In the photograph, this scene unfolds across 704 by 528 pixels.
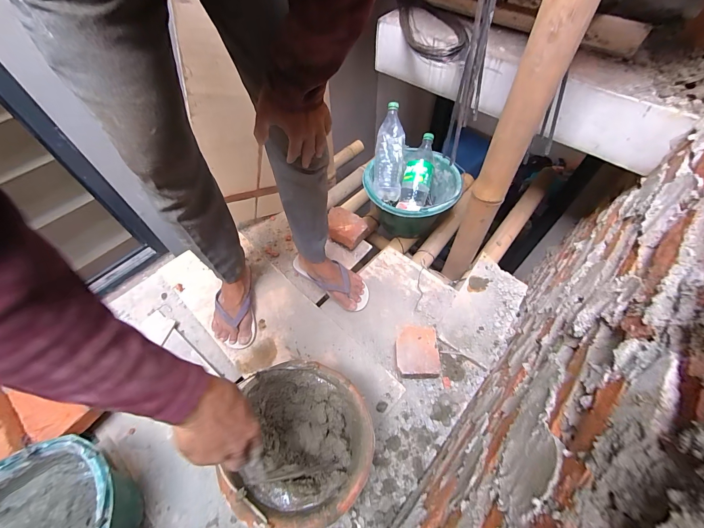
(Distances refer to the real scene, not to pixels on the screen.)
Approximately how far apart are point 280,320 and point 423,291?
398 mm

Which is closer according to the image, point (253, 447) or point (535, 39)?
point (253, 447)

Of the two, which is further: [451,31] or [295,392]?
[451,31]

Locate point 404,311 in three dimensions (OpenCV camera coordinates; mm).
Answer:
(142, 128, 805)

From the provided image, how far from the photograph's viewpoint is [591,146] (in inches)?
25.53

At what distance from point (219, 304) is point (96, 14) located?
0.594m

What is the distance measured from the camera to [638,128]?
58.2cm

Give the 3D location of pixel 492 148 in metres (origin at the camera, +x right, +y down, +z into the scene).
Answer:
(0.272, -0.223, 0.575)

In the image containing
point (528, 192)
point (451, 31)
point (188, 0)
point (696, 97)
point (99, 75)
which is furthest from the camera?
point (528, 192)

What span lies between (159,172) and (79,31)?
0.552ft

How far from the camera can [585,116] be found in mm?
625

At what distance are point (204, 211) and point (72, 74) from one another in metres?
0.262

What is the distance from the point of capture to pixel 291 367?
0.559m

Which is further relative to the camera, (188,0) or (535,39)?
(188,0)

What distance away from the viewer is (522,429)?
1.087 ft

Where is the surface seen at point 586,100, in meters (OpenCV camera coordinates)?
(0.485, -0.338, 0.616)

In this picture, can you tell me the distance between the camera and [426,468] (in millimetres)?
601

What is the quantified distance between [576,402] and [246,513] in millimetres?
458

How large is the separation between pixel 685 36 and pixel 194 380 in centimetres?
106.5

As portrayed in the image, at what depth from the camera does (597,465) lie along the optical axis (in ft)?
0.658

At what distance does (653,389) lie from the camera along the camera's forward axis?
0.204 meters

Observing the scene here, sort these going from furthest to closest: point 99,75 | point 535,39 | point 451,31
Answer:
point 451,31 → point 535,39 → point 99,75

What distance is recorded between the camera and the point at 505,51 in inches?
26.34
